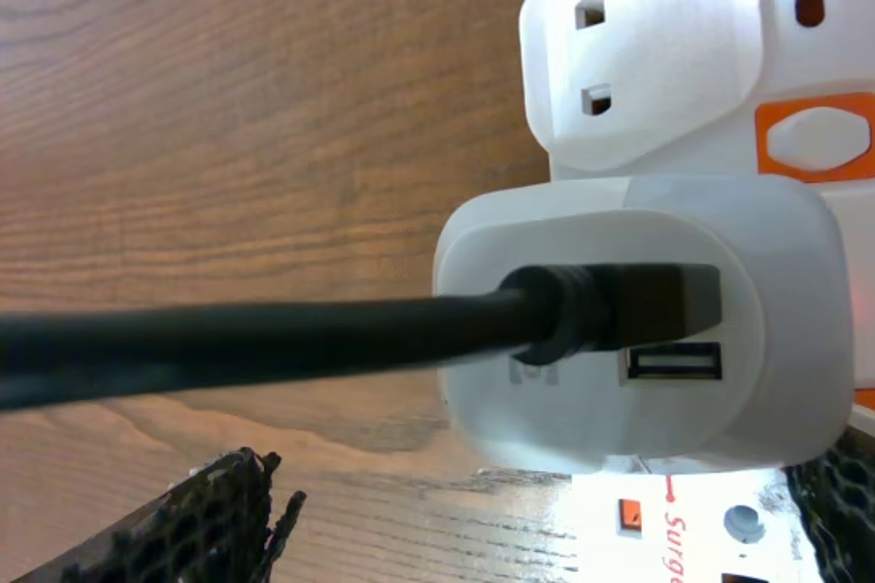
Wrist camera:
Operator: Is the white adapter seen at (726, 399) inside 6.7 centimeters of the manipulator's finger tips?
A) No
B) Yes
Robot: B
